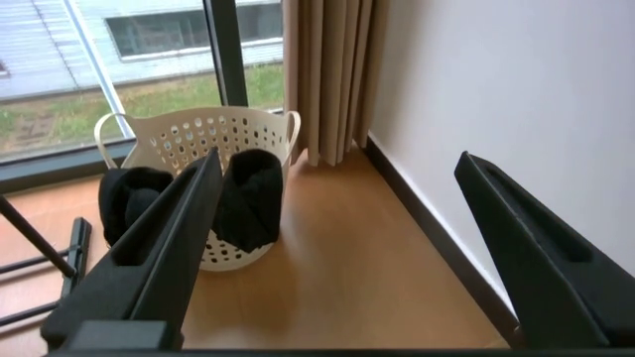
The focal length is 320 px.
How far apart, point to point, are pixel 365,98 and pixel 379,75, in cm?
about 9.1 centimeters
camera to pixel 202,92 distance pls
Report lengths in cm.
about 120.9 centimeters
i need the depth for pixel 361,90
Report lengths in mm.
about 1082 millimeters
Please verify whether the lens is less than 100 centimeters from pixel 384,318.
yep
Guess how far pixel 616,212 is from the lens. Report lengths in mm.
about 497 millimeters
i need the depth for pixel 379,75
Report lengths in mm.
about 1035 millimeters
